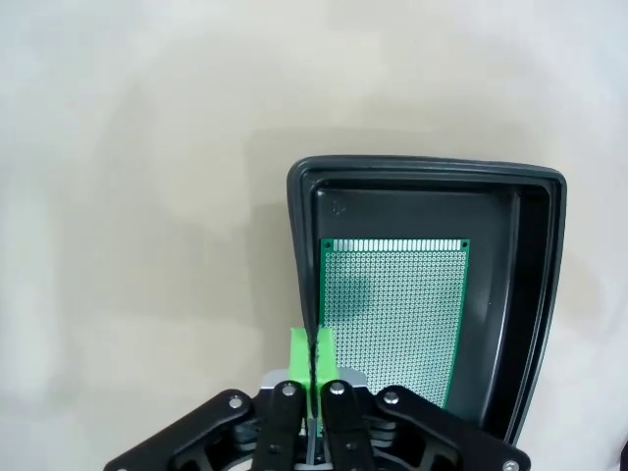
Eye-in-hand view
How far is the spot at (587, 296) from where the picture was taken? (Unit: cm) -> 19.7 centimetres
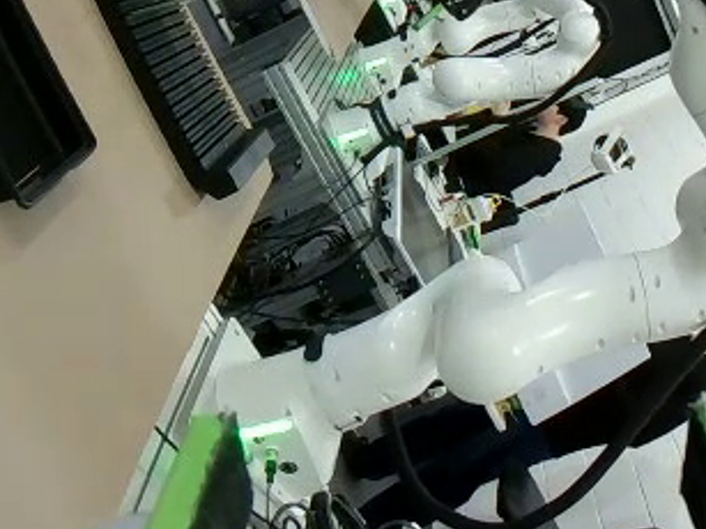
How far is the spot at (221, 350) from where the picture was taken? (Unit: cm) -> 108.8 centimetres
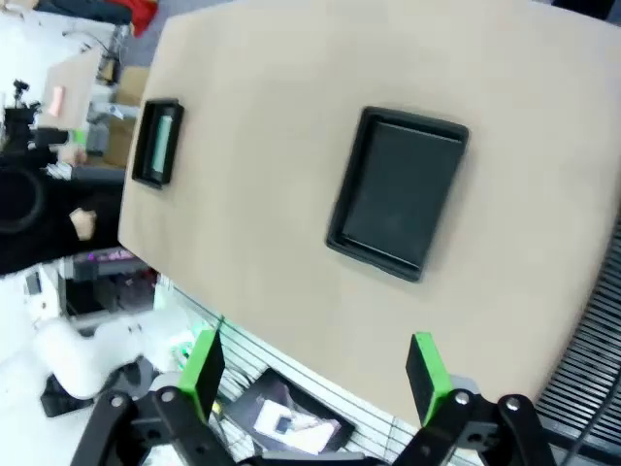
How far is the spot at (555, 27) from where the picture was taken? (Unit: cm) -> 29.3 centimetres
